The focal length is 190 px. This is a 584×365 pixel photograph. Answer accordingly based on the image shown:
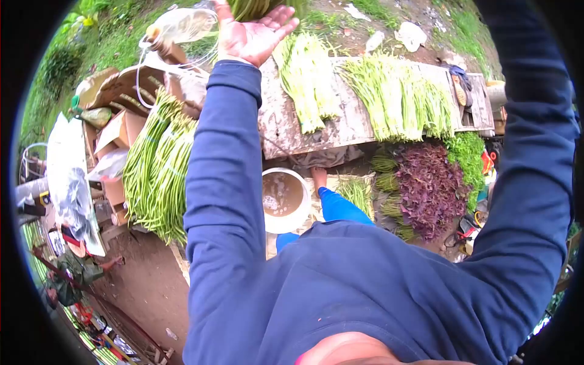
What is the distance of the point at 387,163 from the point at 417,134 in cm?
35.6

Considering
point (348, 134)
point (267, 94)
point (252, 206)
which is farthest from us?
point (348, 134)

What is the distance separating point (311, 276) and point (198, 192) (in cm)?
17.1

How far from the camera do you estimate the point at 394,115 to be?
79.6 centimetres

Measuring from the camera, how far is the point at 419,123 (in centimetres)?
85.3

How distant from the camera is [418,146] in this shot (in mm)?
1006

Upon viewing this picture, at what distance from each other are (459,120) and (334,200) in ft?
3.75

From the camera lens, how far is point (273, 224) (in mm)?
1095

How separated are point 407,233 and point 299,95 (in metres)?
1.37

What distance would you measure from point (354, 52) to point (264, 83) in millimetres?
919

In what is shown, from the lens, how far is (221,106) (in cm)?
20.8

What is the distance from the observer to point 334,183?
1286 millimetres

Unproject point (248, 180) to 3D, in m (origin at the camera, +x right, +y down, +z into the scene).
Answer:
(-0.069, 0.000, 0.232)

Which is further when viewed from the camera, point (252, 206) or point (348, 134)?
point (348, 134)

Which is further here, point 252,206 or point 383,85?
point 383,85

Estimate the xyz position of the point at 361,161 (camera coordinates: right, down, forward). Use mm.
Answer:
(424, -134, 1306)

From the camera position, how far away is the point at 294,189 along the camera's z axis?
1.10m

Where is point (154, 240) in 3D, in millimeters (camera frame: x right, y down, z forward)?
(-1241, 502, 1141)

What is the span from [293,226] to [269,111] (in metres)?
0.66

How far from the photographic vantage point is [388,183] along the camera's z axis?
1223 millimetres

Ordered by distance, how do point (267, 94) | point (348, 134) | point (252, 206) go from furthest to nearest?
point (348, 134) > point (267, 94) > point (252, 206)

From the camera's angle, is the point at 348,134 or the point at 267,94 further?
the point at 348,134

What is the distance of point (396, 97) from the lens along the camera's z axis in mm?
773
